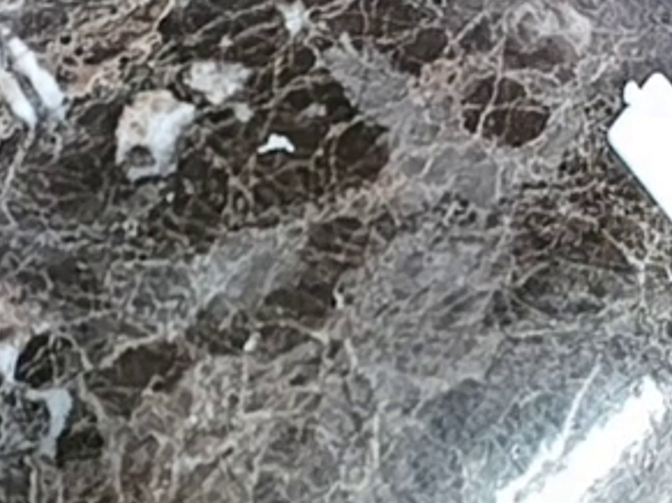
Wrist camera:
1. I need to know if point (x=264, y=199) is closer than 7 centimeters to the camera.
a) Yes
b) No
b) No
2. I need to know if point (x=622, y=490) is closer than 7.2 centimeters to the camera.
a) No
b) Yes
a) No
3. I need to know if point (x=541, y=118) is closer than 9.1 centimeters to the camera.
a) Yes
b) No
b) No
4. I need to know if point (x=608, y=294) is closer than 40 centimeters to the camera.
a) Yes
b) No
a) Yes
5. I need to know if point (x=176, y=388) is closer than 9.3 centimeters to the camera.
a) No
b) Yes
a) No
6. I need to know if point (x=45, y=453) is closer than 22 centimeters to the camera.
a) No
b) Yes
b) Yes
